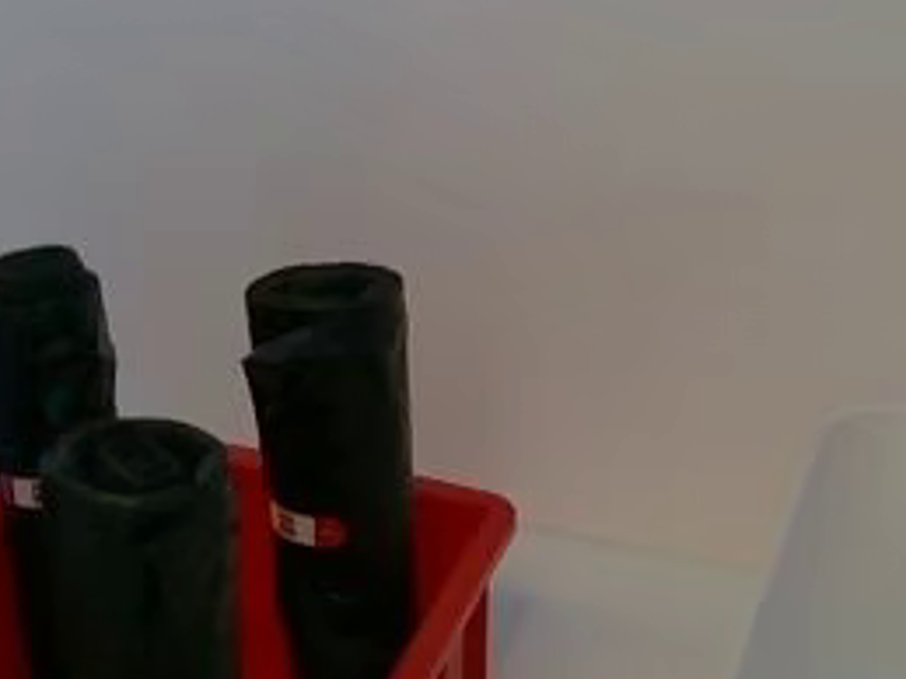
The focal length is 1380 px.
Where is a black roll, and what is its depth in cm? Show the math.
Pixel: (327, 365)
Edges: (274, 510), (410, 503)
Size in pixels = √((410 - 274)² + (510 - 503)²) = 136 px
True size ≈ 4.2 cm
Distance from the camera = focal length × true size / size in pixels = 1380 × 4.2 / 136 = 42.6 cm
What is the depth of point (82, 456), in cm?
32.3
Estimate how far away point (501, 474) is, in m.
0.589
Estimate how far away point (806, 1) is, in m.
0.475
